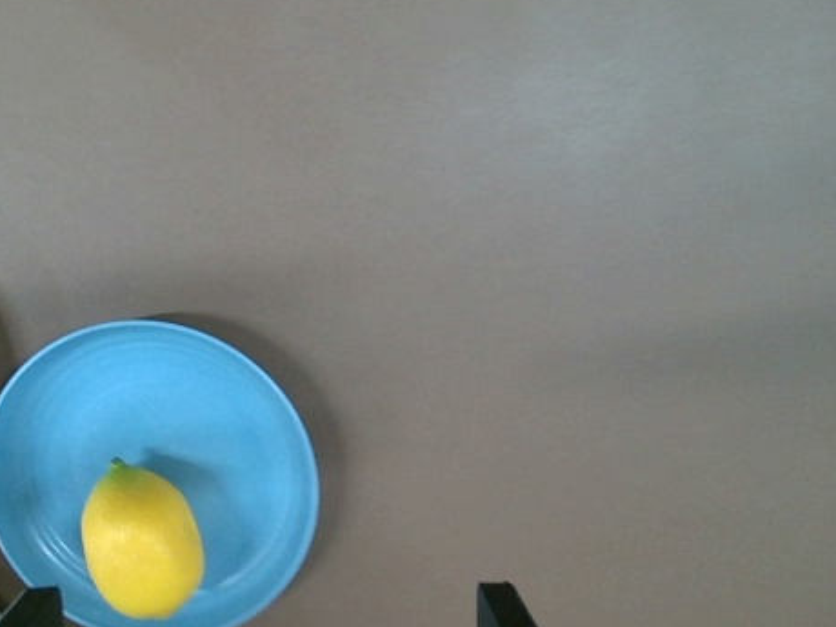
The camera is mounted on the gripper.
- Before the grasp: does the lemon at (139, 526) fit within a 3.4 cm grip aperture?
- no
